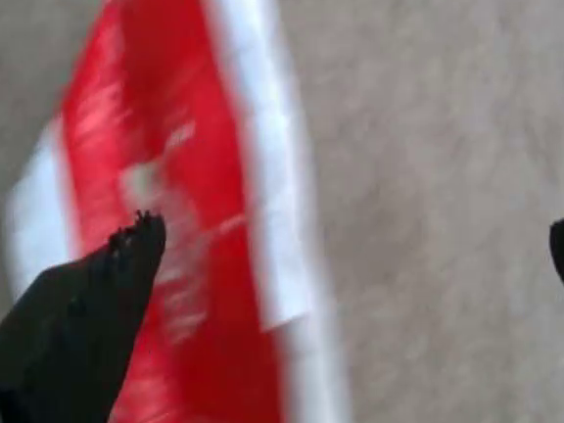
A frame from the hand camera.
Please report the distance between the lens and pixel (443, 70). Report lengths in centimeters. Reply in plain English.
Answer:
It's roughly 34.0 cm from the lens.
Pixel (360, 53) is how far from the camera, in centimeters? Reply in plain English.
Answer:
I'd say 28.4 cm.
Is pixel (91, 348) farther from the camera than pixel (239, 37)?
Answer:
no
